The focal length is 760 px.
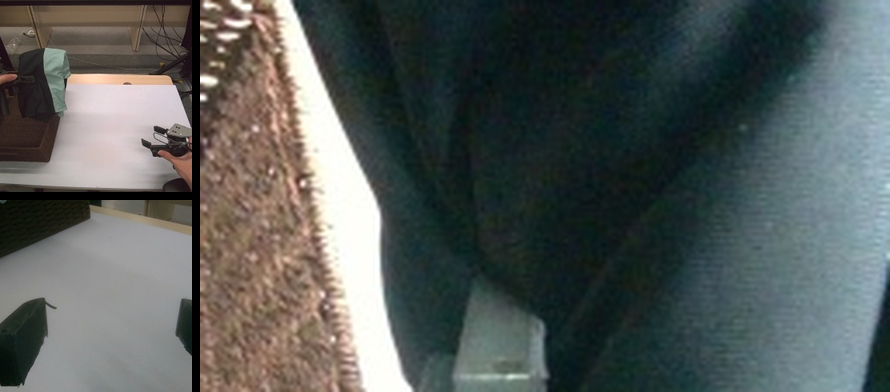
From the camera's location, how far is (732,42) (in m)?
0.066

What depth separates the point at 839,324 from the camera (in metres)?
0.064

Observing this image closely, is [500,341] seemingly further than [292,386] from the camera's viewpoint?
No

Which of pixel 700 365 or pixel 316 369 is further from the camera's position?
pixel 316 369

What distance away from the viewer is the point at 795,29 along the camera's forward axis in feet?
0.207

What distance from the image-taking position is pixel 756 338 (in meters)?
0.064

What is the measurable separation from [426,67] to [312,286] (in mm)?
185

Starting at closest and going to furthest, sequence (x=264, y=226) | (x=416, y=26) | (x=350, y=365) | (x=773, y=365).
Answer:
(x=773, y=365) → (x=416, y=26) → (x=350, y=365) → (x=264, y=226)

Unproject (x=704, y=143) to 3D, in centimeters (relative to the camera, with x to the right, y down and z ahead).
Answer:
(1.4, -0.4, 6.7)

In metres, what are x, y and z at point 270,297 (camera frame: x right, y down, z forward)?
(-0.101, 0.037, 0.277)

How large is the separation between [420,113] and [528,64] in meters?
0.017

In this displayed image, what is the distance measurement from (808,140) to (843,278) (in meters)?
0.012

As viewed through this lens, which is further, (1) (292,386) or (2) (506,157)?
(1) (292,386)

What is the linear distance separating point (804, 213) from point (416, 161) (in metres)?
0.051

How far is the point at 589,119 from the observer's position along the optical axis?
73 millimetres

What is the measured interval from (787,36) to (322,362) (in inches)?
8.35

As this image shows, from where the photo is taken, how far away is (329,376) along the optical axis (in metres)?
0.238

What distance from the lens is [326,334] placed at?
24.3 centimetres

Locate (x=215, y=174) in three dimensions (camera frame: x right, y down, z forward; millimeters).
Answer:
(-142, -9, 328)

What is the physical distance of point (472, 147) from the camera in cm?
8.8

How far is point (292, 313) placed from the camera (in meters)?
0.263

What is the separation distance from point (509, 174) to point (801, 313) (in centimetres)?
3.4

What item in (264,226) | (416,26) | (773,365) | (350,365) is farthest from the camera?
(264,226)
